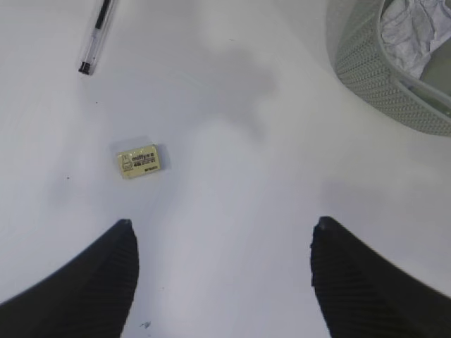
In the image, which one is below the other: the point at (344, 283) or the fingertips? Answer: The point at (344, 283).
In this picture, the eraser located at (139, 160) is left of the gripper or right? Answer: Left.
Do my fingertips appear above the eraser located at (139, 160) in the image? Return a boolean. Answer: False.
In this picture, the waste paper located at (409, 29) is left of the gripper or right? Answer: Right.
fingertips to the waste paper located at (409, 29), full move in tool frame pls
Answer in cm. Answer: Right: 16.0 centimeters, up: 4.9 centimeters, forward: 20.7 centimeters.
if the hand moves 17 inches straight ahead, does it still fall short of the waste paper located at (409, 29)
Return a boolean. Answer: False
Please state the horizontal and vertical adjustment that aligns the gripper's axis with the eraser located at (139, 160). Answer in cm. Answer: Left: 6.7 centimeters, down: 4.8 centimeters.
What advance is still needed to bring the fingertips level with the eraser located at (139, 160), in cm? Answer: Approximately 15.9 centimeters.
